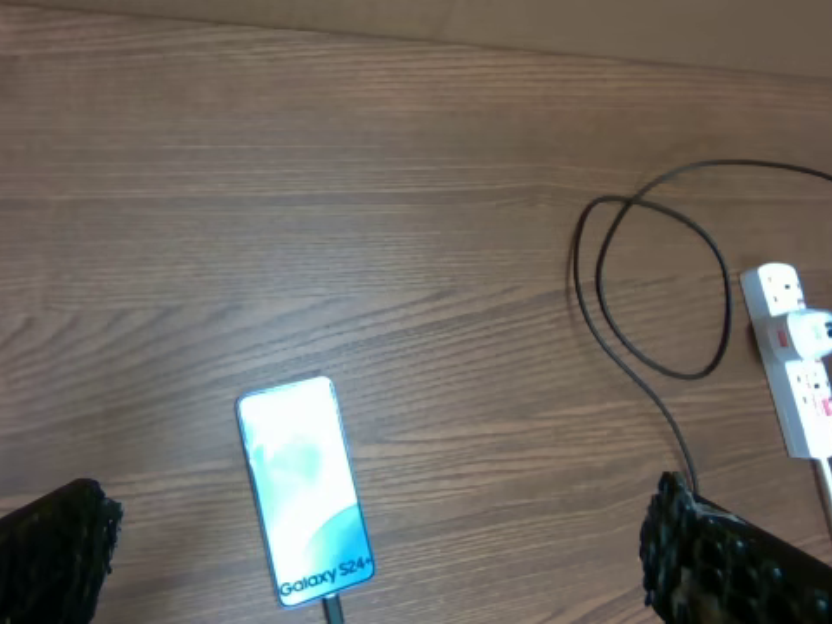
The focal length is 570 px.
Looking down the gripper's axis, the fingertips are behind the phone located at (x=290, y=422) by 28cm.
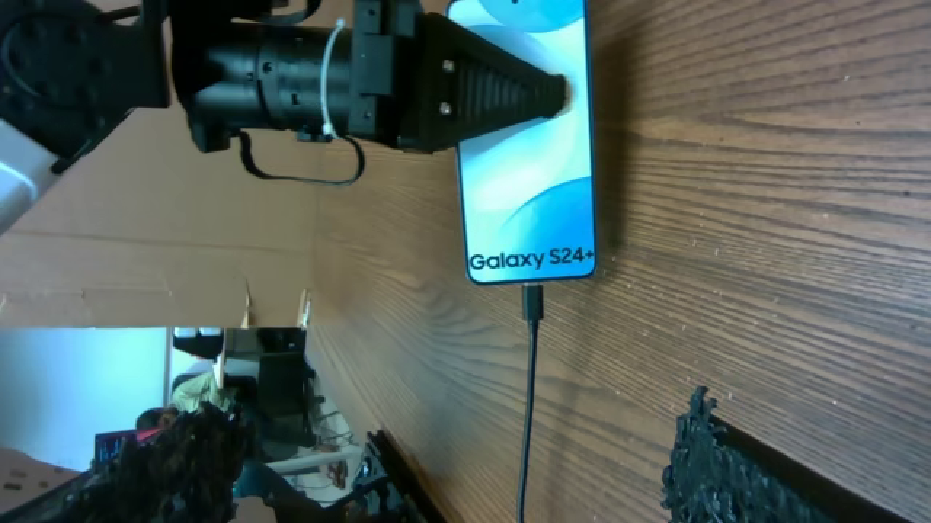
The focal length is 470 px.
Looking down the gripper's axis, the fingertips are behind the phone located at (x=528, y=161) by 19cm.
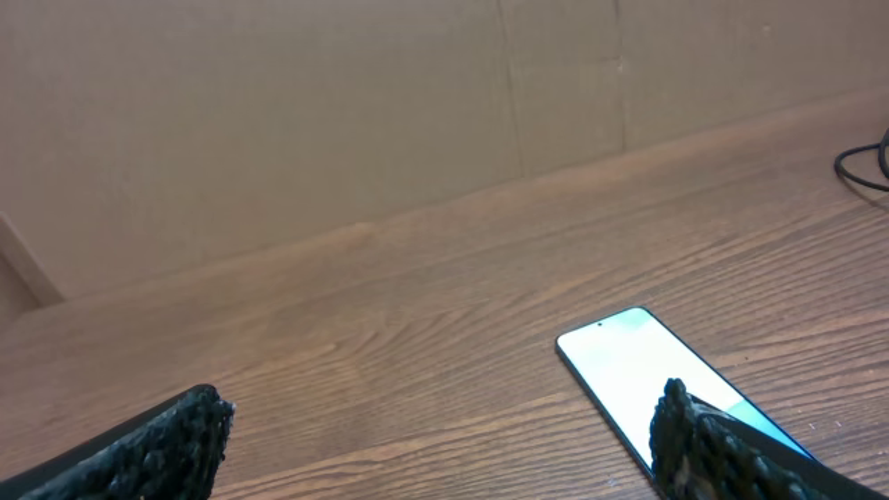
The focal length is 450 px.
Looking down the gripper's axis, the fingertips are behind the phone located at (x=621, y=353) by 18cm.
